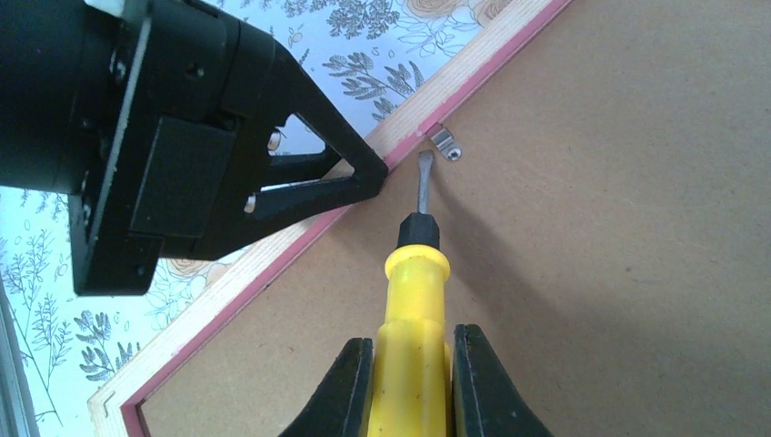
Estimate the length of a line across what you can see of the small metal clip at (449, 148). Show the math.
Actual size ≈ 1.5 cm
Endpoints: (437, 132), (457, 159)
Size in the image = √((457 - 437)² + (159 - 132)²) = 34 px
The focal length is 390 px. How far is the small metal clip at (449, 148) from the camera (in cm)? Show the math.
Depth = focal length · actual size / size in the image = 390 · 1.5 / 34 = 17.2 cm
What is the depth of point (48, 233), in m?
0.26
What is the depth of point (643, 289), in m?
0.12
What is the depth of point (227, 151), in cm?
9.6
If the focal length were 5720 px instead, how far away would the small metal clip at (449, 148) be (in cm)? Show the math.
Depth = focal length · actual size / size in the image = 5720 · 1.5 / 34 = 252.4 cm
